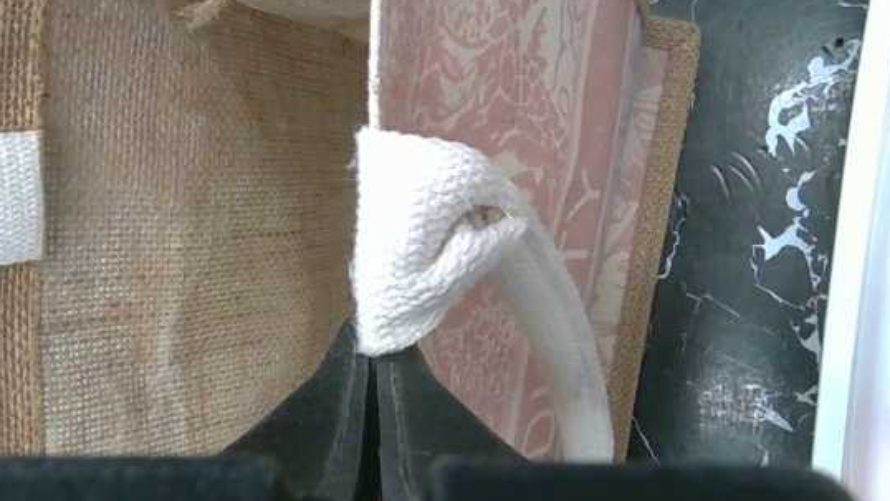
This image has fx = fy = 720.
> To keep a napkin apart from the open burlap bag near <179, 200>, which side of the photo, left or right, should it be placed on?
right
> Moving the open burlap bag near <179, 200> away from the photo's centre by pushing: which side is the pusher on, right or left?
right
